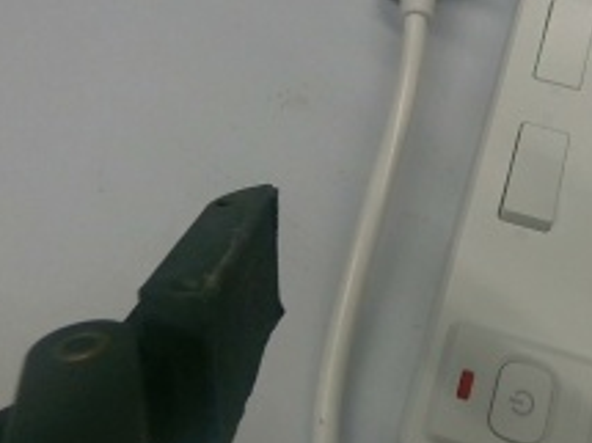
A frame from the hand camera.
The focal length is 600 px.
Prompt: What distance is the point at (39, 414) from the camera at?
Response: About 2.4 inches.

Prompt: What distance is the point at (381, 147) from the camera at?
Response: About 6.6 inches.

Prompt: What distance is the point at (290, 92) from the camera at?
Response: About 7.9 inches.

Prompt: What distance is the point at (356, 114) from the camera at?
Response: About 7.6 inches.

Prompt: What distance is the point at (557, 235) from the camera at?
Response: About 5.8 inches.

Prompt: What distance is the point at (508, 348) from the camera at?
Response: About 5.5 inches.

